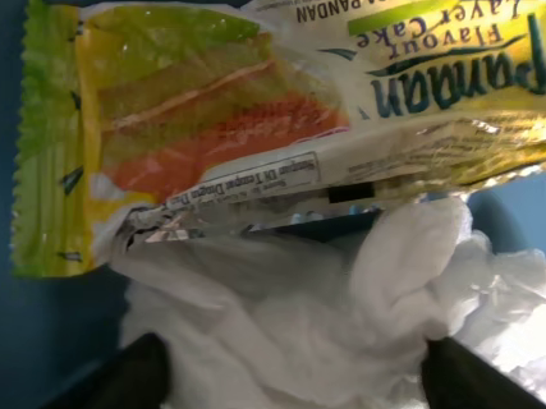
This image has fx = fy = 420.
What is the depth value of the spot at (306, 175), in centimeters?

8.0 centimeters from the camera.

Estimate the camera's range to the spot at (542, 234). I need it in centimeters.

Around 11.2 centimeters.

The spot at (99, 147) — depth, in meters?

About 0.083 meters.

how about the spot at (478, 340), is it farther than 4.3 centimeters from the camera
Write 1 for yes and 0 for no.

1

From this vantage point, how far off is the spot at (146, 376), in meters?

Looks like 0.086 meters.

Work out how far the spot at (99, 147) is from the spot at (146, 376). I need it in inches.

The distance is about 1.9 inches.

